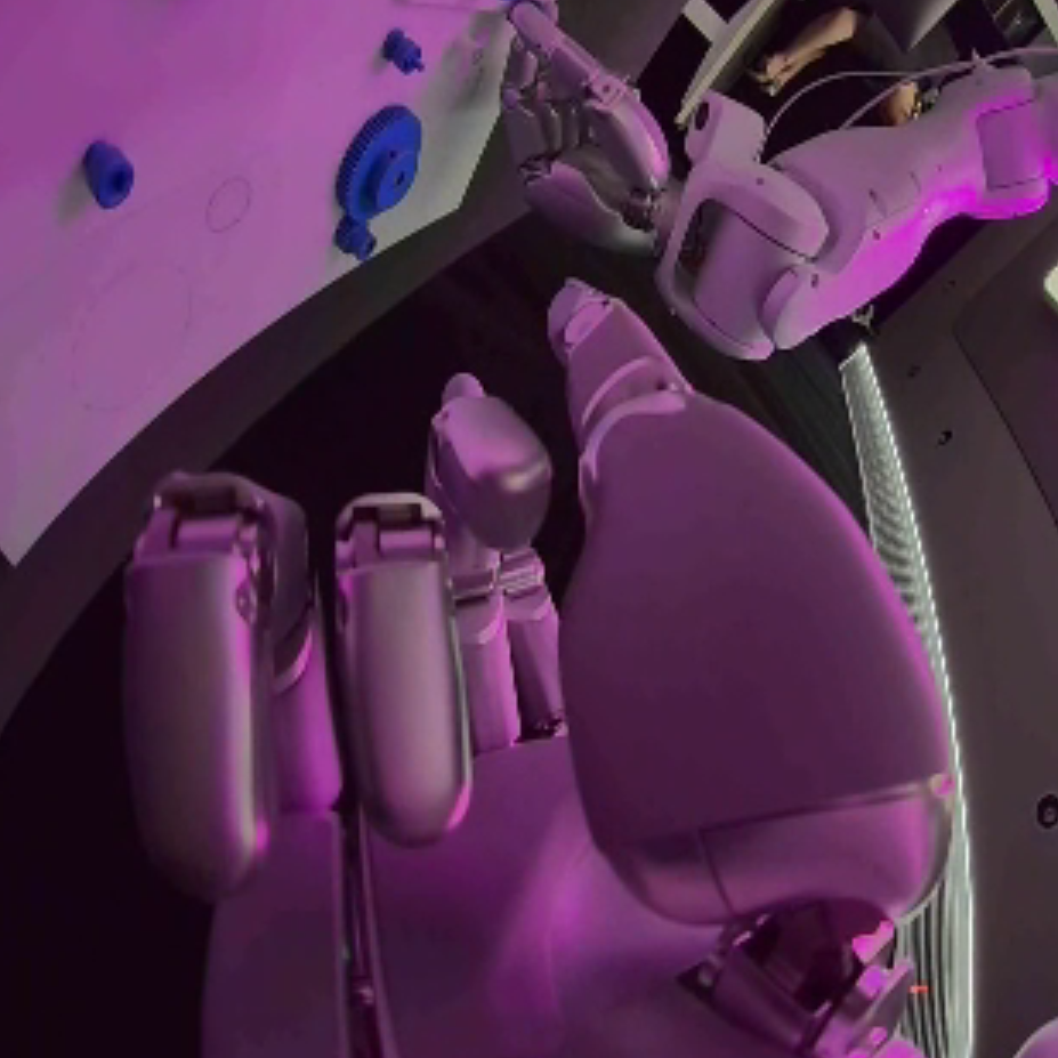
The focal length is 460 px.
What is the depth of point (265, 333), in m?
0.250
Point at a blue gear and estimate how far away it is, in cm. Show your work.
Position in the image: (385, 166)
Endpoints: (339, 249), (408, 111)
Apparent span = sqrt((408 - 339)^2 + (249 - 111)^2) = 154 px
Actual span ≈ 7.8 cm
Depth = focal length * actual span / apparent span = 460 * 7.8 / 154 = 23.3 cm
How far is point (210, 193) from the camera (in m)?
0.134
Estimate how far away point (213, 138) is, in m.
0.120
